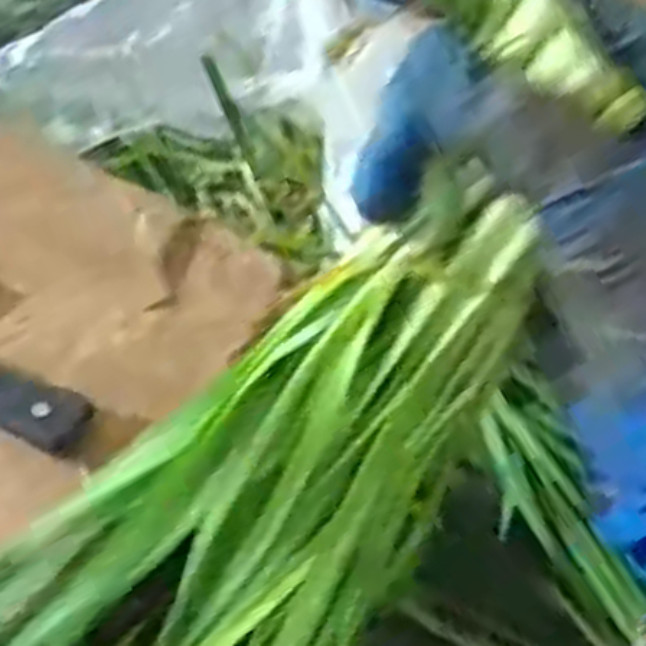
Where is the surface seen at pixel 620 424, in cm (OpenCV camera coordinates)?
(7.1, 2.4, 27.9)

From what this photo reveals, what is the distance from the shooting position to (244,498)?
0.33m

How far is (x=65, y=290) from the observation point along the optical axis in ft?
1.93

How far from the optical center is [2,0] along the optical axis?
1376 millimetres

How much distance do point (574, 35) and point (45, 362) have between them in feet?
1.22

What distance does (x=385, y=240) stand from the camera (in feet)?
0.92

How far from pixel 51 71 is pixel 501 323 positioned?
2.119 feet

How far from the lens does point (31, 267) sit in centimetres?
59.5

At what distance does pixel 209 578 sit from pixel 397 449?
3.32 inches

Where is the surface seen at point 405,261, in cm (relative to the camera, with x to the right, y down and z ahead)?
(2.0, -1.5, 27.9)

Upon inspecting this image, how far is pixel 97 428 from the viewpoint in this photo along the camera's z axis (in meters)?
0.53

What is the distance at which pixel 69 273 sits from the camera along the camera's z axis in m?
0.60

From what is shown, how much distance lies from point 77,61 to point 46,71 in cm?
2.6

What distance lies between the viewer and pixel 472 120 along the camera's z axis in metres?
0.25

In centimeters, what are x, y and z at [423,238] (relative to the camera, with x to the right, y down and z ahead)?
(2.4, -2.0, 27.5)

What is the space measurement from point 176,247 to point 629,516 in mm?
374

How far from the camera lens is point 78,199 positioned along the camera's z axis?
2.081 feet

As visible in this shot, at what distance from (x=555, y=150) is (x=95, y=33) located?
68.2 cm
